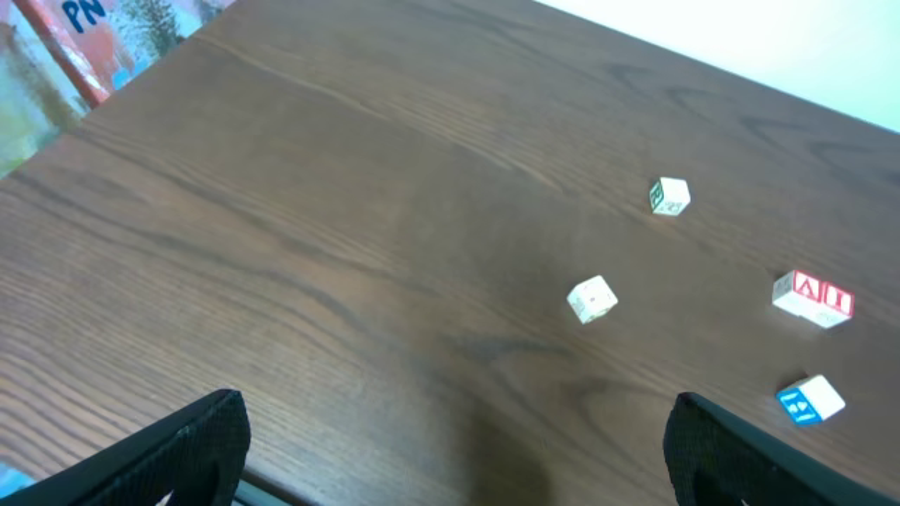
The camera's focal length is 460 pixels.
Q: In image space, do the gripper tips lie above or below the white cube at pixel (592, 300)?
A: Below
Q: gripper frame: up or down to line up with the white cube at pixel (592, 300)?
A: Down
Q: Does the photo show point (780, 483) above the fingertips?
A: No
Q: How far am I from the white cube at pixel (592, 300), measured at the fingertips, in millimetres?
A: 355 millimetres
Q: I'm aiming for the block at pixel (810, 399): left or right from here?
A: Right
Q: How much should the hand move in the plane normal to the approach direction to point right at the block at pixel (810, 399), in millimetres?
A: Right: 313 millimetres, down: 218 millimetres
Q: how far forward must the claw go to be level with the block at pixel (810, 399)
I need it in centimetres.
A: 22.9 centimetres
